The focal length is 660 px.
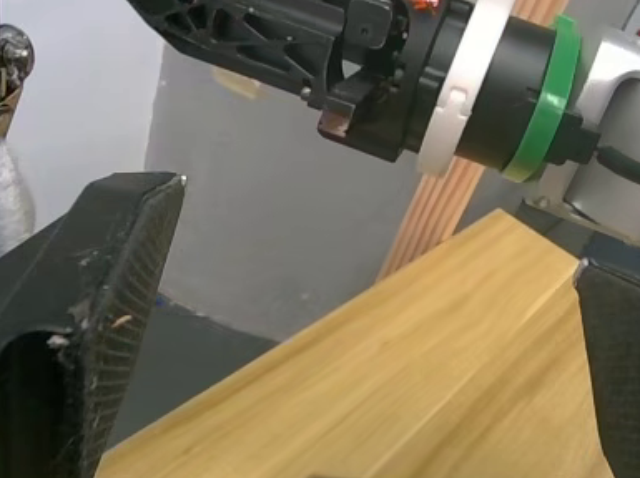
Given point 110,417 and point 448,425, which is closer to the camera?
point 110,417

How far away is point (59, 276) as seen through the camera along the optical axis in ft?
0.22

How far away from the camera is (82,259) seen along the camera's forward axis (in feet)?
0.23

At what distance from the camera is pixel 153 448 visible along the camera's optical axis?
377 millimetres

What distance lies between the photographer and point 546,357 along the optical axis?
47.1cm

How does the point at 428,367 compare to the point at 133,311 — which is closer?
the point at 133,311

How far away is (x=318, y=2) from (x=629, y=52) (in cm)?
8.9

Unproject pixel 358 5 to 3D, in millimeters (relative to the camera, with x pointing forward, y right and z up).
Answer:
(170, 10, 62)

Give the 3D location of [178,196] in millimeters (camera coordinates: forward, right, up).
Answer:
(94, -20, 6)

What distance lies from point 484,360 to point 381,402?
0.09 meters

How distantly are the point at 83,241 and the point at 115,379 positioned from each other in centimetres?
1.5

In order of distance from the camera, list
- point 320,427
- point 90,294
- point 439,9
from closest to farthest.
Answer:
1. point 90,294
2. point 439,9
3. point 320,427

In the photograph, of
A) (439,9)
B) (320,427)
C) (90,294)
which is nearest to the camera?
(90,294)

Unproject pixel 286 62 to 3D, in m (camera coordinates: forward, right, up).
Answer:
(0.180, -0.009, 0.049)

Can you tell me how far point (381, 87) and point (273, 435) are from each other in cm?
26.9

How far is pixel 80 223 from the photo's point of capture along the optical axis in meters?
0.07

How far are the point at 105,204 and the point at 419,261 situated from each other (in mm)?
498

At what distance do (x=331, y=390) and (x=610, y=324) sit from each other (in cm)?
35.1

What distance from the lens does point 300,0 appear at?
0.17m

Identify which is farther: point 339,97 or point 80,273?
point 339,97

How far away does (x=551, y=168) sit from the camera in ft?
0.64

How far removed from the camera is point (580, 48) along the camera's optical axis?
184 millimetres

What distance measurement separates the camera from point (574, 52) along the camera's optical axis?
0.595 ft
